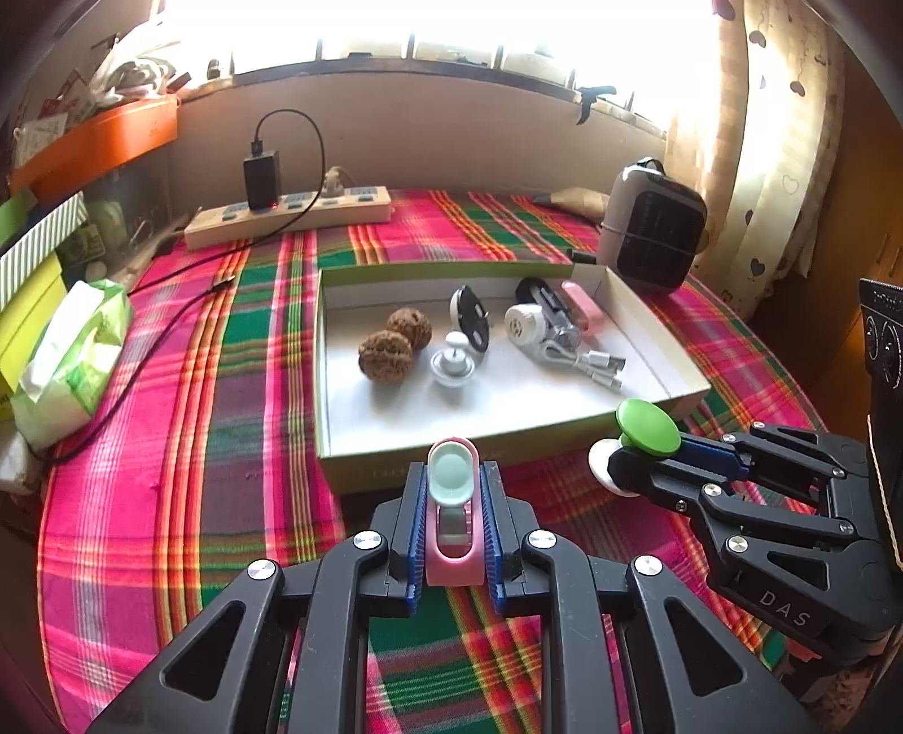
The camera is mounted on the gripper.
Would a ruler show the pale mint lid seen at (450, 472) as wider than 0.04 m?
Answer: no
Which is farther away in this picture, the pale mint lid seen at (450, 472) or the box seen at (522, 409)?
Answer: the box
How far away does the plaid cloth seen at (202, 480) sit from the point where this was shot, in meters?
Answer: ~0.140 m
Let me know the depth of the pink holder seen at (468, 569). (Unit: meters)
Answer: ~0.091 m
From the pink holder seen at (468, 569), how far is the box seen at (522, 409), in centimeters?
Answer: ~12.1 cm
